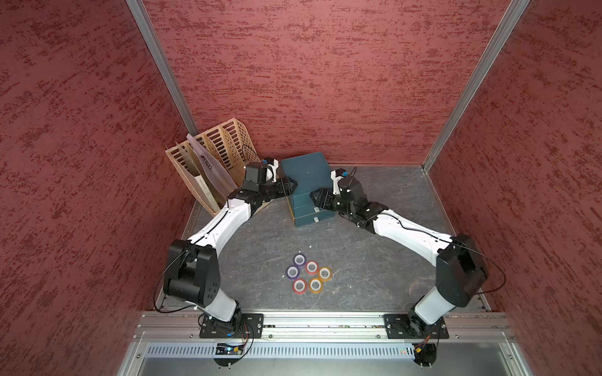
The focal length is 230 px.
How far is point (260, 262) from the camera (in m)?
0.893
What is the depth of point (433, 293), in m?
0.554
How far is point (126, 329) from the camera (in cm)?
71.1
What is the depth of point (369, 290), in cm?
83.1
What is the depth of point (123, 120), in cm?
69.2
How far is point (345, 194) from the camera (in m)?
0.642
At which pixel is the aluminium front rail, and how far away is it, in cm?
(307, 328), 76.8 cm
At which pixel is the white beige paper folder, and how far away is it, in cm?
(195, 172), 78.6 cm
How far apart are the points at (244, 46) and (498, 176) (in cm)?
101.7
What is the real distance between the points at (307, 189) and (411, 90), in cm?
60.6
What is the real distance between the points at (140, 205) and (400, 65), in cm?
106.3
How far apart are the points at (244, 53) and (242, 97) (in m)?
0.183
